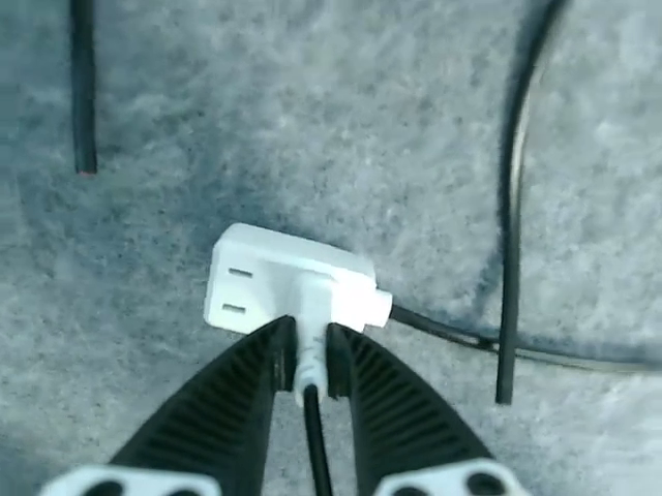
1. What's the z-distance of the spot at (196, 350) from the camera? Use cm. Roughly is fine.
Approx. 18 cm.
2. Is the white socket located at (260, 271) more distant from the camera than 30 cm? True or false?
False.
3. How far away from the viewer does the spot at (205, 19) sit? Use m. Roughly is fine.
Approx. 0.13 m.
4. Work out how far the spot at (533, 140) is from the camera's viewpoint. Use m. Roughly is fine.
Approx. 0.14 m.
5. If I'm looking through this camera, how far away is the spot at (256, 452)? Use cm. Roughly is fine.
Approx. 9 cm.
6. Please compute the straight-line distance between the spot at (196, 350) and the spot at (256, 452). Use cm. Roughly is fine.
Approx. 9 cm.
